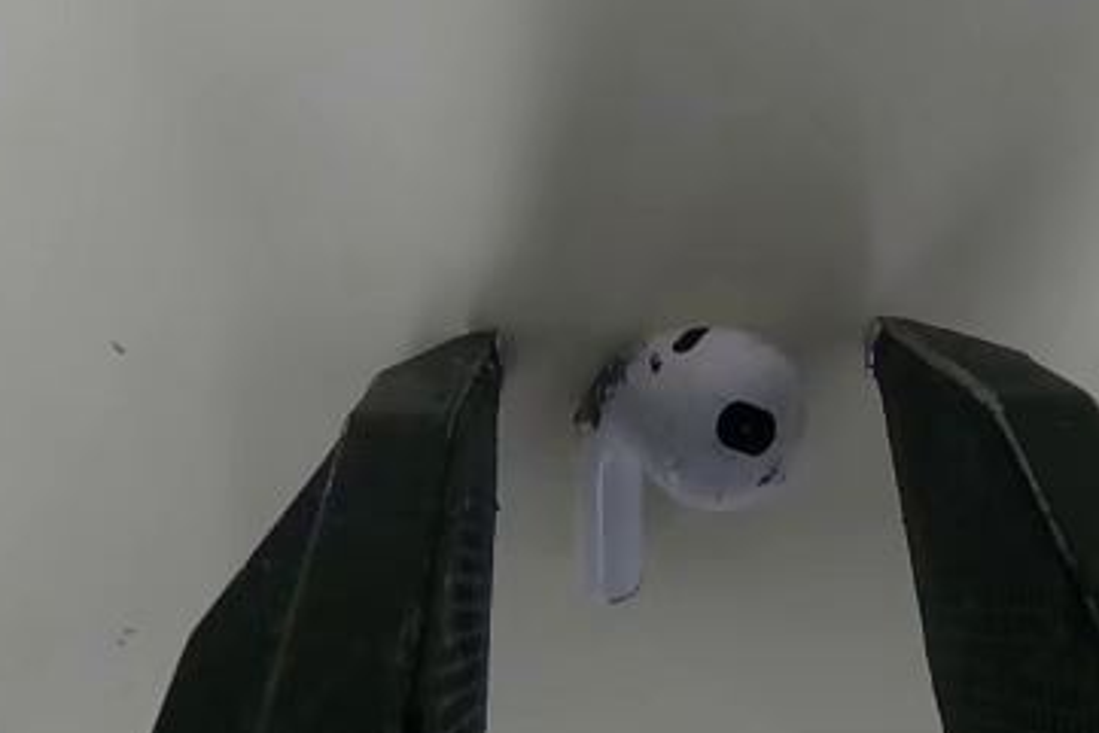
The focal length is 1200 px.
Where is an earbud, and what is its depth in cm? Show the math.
Position in the image: (695, 409)
Endpoints: (609, 363), (714, 509)
Size in pixels = sqrt((714 - 609)^2 + (509 - 363)^2) = 180 px
Physical size ≈ 1.5 cm
Distance from the camera = focal length * physical size / size in pixels = 1200 * 1.5 / 180 = 10.0 cm
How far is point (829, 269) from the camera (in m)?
0.10
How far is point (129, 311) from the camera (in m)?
0.10
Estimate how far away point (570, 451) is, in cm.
10.8
